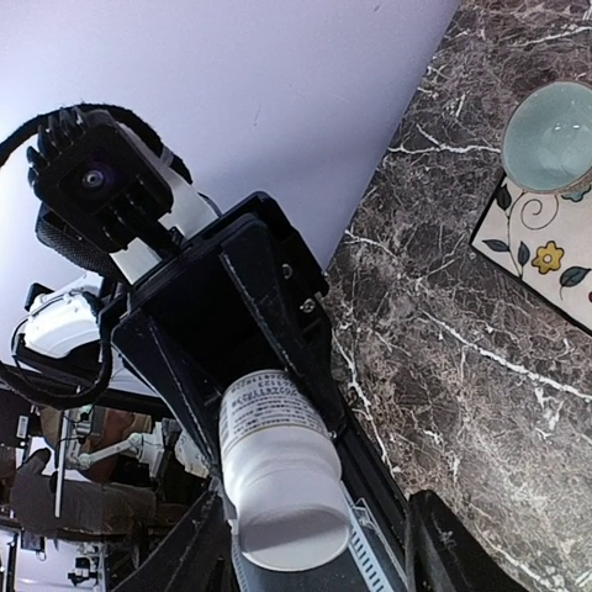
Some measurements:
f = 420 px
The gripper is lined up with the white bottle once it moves 0.009 m left and 0.007 m up.
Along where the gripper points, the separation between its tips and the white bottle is 0.011 m.
